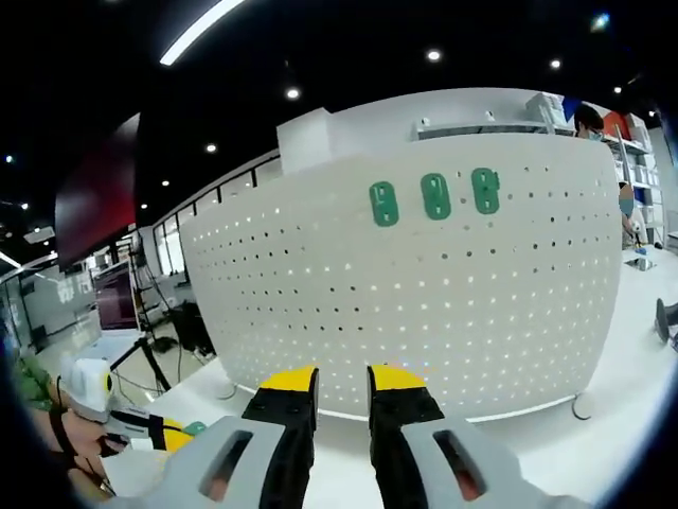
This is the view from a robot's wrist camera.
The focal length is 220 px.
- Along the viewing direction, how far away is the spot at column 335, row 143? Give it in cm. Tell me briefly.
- About 252 cm.
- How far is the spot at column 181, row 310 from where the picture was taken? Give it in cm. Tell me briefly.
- Approximately 204 cm.
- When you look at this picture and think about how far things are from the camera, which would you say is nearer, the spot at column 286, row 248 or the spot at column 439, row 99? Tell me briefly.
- The spot at column 286, row 248, it seems.
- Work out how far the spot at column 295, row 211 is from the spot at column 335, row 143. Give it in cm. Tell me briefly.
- About 267 cm.
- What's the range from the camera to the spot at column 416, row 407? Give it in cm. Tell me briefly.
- Somewhere near 7 cm.
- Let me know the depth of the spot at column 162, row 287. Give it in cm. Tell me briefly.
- 370 cm from the camera.
